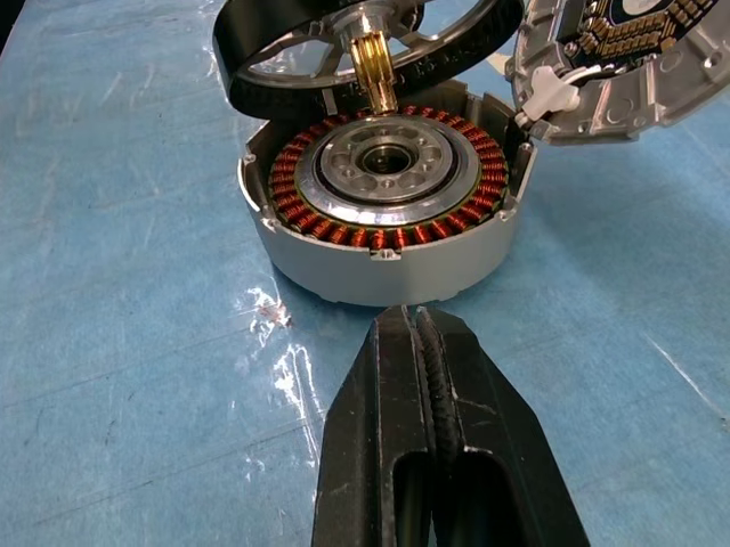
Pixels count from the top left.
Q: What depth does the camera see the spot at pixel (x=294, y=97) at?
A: about 0.152 m
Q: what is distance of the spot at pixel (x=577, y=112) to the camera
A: about 0.130 m
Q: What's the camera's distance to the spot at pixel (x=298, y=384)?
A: about 0.134 m
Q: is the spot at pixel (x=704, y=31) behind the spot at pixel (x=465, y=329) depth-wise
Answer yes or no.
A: yes
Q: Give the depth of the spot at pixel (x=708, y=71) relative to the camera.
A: about 0.100 m
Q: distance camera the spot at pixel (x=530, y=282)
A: about 0.152 m
